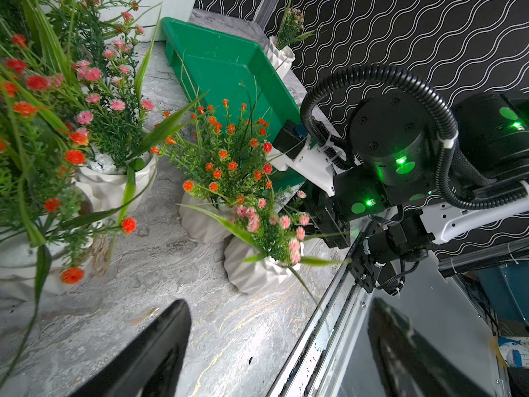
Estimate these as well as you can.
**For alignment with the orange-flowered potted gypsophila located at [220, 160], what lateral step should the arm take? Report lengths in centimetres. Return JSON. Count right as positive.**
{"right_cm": -6.2}

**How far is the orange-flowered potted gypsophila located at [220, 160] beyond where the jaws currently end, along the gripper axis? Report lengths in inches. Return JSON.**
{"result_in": 6.0}

